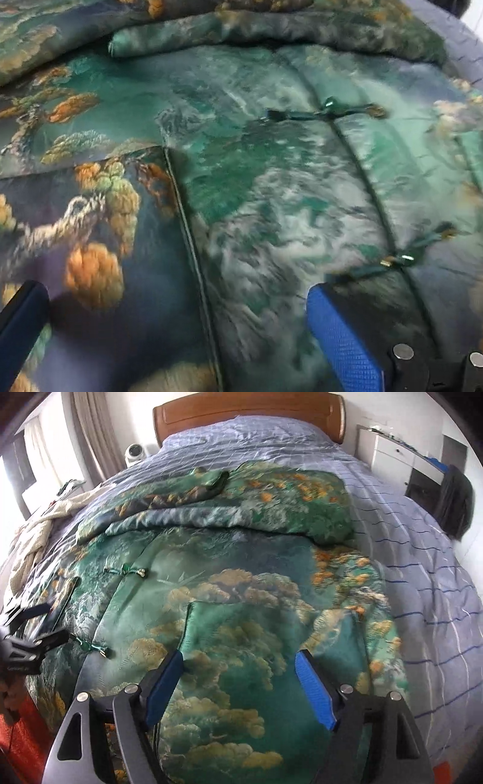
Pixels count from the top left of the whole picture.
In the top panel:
### Which one is more distant from the lens: the dark blue patch pocket @ column 58, row 266 or the point at column 425, row 162? Answer in a sentence.
My answer is the point at column 425, row 162.

### Looking at this photo, would you say the point at column 159, row 309 is nearer to the camera than the point at column 353, row 23? (Y/N)
Y

### If I'm looking through this camera, how far away is the point at column 367, row 39? Tell me briefly.
Close to 23.8 cm.

### Can you estimate how far the dark blue patch pocket @ column 58, row 266 is from the point at column 425, row 162? Answer in a sentence.
That's roughly 20.2 cm.

### Depth to the point at column 224, row 245, please. Tell me briefly.
About 12.2 cm from the camera.

### The point at column 118, row 386 — depth? Tell me briefly.
Roughly 8.3 cm.

### How far away does the point at column 320, row 238 sit from the point where this was shot? Tell me briefly.
13.2 cm, roughly.

